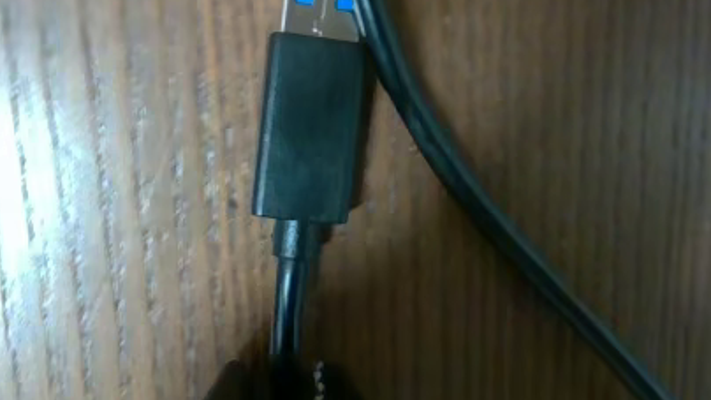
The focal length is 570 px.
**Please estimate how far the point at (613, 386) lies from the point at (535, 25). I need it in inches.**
Just about 2.7 in.

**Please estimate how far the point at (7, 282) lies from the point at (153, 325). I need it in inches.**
Just about 0.9 in.

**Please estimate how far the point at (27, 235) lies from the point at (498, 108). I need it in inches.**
Just about 3.1 in.

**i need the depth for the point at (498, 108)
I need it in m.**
0.100 m or so.

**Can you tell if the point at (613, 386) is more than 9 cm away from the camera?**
yep

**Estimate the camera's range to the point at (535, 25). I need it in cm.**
The depth is 9.9 cm.

